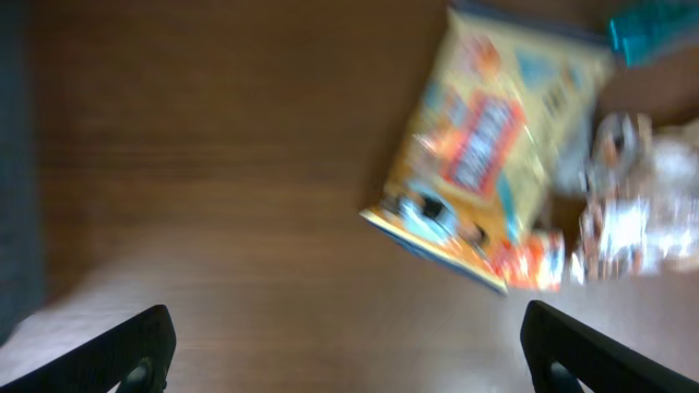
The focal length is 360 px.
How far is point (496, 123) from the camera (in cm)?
30.6
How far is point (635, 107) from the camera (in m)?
0.353
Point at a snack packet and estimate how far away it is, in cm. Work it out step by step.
Location: (520, 75)
Edge pixels: (418, 108), (554, 169)
Size in pixels = √((554 − 418)² + (169 − 108)²) = 149 px
Actual size ≈ 12.9 cm
Depth = focal length × actual size ÷ size in pixels = 360 × 12.9 ÷ 149 = 31.2 cm
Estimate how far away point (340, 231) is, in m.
0.350
